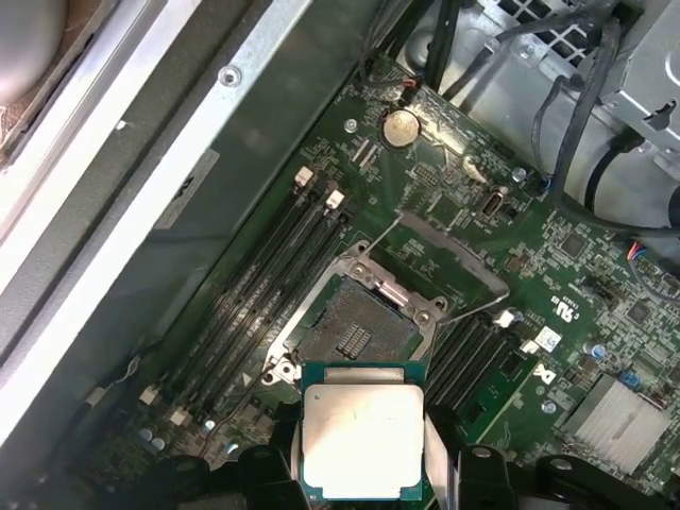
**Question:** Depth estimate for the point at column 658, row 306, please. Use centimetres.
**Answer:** 25.3 cm

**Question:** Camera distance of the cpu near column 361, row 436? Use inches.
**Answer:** 5.7 in

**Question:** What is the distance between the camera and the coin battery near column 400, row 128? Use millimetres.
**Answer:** 235 mm

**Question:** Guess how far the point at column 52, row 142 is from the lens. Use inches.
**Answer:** 10.2 in

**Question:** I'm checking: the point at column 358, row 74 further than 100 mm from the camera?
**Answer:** yep

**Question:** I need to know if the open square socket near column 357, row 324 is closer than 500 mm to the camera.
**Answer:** yep

